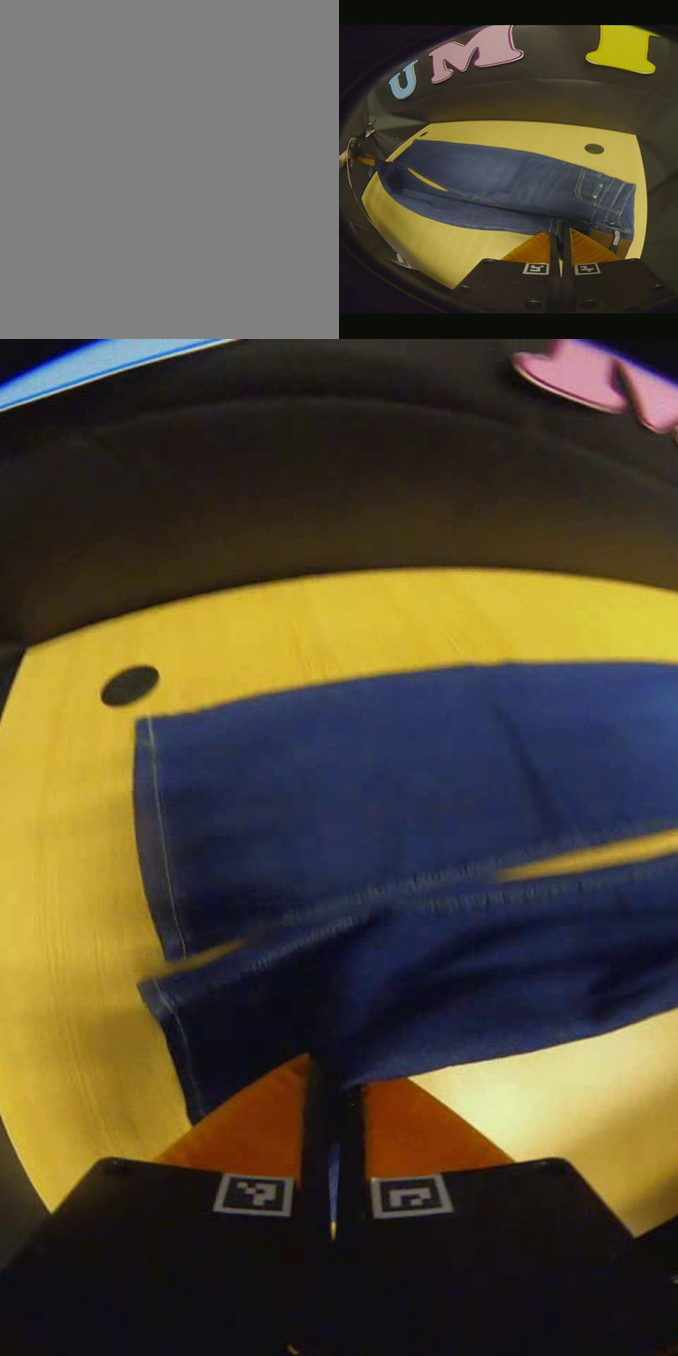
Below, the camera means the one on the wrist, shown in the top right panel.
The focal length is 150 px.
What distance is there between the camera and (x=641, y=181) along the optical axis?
23.4 cm

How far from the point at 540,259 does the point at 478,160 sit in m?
0.316

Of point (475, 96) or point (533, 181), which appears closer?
point (533, 181)

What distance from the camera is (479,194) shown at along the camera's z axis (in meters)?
0.297

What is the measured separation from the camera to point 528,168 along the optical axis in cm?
31.6

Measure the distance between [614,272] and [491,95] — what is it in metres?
0.520

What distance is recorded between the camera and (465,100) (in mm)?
494

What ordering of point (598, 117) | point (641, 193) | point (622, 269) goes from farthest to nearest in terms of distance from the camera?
point (598, 117) → point (641, 193) → point (622, 269)

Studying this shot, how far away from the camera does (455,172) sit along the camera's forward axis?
0.364 m

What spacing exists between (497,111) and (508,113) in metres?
0.045

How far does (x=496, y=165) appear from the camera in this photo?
13.56 inches

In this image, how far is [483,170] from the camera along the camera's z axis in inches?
13.49

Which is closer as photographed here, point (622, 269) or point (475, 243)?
point (622, 269)

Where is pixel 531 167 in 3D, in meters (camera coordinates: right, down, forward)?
(0.049, -0.005, 0.317)

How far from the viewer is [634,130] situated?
0.309m

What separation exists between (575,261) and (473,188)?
26.6cm

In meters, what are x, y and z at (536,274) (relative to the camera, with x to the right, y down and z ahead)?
(0.009, 0.065, 0.063)

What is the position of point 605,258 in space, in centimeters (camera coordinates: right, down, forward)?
(5.9, 6.9, 6.8)

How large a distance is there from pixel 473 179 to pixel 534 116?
0.970ft

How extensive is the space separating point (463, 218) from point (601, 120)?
0.442 m

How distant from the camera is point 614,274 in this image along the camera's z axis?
0.046m

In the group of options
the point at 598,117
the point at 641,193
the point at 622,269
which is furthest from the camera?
the point at 598,117

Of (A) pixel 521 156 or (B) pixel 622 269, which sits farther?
(A) pixel 521 156
